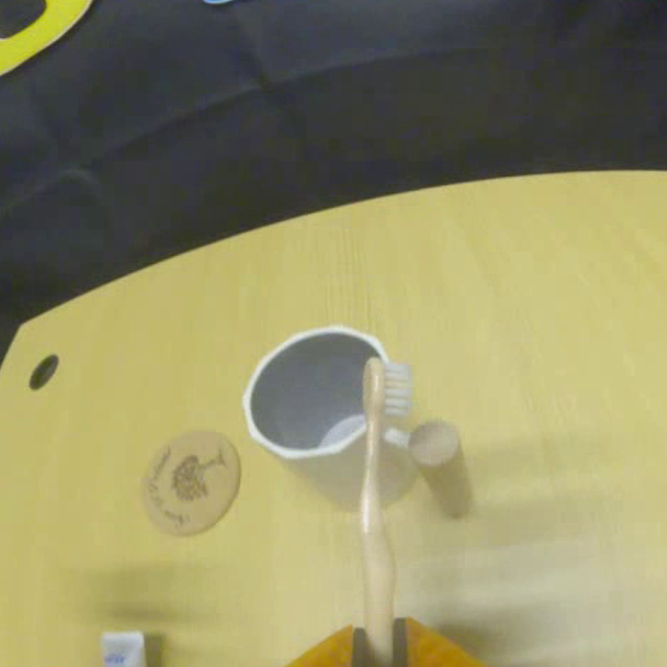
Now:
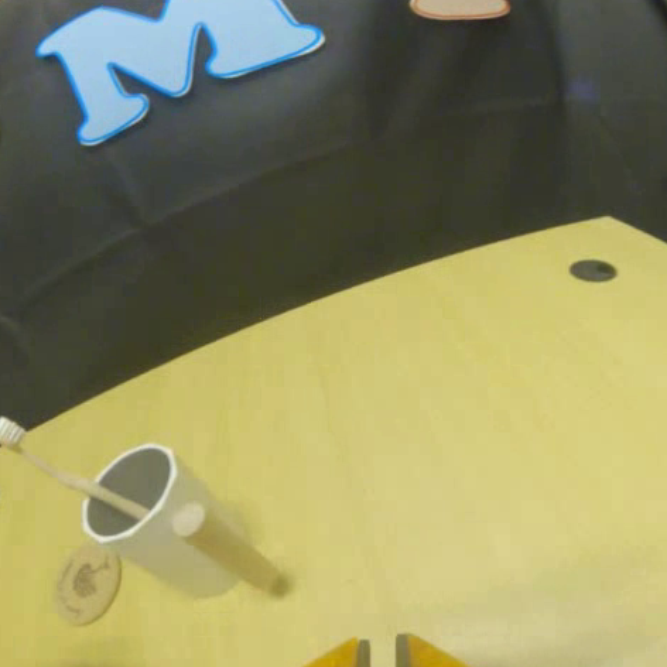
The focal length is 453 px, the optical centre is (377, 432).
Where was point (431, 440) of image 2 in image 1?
[613, 366]
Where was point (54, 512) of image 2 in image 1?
[136, 384]
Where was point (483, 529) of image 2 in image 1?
[661, 470]
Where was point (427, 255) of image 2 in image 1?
[575, 163]
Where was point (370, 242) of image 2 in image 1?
[523, 138]
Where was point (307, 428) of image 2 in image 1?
[474, 327]
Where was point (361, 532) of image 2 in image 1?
[543, 452]
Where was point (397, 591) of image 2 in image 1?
[579, 521]
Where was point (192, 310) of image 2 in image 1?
[312, 174]
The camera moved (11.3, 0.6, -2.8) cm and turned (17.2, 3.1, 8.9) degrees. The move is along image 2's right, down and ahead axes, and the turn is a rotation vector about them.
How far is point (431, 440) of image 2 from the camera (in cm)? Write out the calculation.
In image 1: (613, 366)
Lens distortion: too large to triangulate
Depth ~ 34.4 cm
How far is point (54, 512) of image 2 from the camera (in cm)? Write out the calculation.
In image 1: (136, 384)
Lens distortion: too large to triangulate
Depth ~ 41.5 cm
